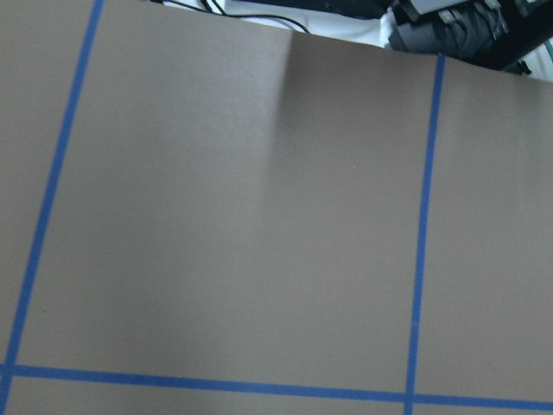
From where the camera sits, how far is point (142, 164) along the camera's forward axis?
16.29 inches

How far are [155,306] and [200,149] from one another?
168 mm

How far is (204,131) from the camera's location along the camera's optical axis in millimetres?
428

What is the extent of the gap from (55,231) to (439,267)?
1.339 feet

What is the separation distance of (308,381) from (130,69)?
37.8 centimetres

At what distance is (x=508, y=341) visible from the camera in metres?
0.451

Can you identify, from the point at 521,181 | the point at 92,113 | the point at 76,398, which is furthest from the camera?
the point at 521,181

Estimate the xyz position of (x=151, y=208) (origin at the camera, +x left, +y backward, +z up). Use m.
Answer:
(0.129, -0.410, -0.003)

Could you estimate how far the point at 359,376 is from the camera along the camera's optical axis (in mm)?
420

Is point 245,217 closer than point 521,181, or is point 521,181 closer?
point 245,217

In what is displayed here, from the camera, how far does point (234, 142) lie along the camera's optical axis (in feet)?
1.417

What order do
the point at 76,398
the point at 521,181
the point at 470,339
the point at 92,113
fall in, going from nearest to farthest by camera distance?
1. the point at 76,398
2. the point at 92,113
3. the point at 470,339
4. the point at 521,181

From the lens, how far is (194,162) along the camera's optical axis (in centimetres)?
42.2

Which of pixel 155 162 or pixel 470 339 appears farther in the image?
pixel 470 339

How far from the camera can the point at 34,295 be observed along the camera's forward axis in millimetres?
383

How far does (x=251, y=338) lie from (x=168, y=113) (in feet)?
0.824

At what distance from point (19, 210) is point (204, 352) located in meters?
0.230

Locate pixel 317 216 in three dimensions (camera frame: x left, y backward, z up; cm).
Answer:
(-4.5, -43.6, -1.1)

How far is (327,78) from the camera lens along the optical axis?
0.458m

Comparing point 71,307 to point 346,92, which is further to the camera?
point 346,92

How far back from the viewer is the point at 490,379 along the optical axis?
442mm

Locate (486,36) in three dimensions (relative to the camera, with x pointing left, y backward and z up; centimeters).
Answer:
(-25.5, -48.4, 20.7)

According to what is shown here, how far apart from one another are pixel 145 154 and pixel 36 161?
4.15 inches
